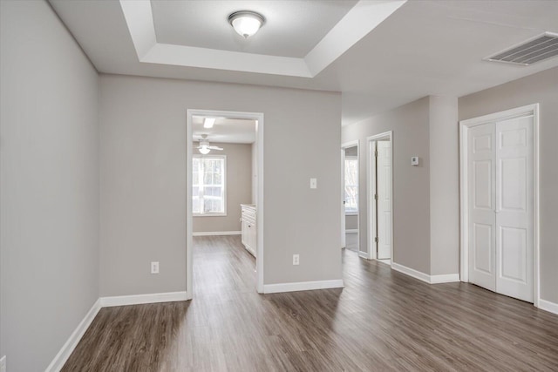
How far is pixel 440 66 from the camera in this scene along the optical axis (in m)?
3.52

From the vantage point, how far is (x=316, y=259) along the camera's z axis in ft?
14.4

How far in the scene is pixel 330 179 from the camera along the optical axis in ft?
14.7

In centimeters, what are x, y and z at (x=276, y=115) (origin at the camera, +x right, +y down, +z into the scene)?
(-3, -84, 427)

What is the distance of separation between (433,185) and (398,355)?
260 centimetres

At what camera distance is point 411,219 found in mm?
4961

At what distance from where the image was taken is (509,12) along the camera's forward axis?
243 centimetres

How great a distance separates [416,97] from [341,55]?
1953 millimetres

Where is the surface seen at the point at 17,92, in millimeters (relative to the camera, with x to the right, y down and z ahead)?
(-1357, -485, 1869)

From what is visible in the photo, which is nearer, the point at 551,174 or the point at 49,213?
the point at 49,213

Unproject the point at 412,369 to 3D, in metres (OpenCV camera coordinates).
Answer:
(0.90, 1.24, 2.42)

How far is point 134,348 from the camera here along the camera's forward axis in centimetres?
274

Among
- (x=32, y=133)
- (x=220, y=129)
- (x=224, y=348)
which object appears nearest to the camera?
(x=32, y=133)

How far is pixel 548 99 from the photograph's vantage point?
11.7 ft

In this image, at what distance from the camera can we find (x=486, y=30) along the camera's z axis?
2.69 meters

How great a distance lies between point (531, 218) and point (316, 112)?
2591 millimetres

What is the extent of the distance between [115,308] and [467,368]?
3151 millimetres

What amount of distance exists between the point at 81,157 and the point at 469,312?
12.7 feet

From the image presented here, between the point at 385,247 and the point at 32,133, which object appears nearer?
the point at 32,133

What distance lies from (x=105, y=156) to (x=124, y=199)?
0.48m

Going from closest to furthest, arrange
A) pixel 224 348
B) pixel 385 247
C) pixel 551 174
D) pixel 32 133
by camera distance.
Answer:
pixel 32 133 → pixel 224 348 → pixel 551 174 → pixel 385 247

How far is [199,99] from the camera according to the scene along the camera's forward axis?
4.00 metres
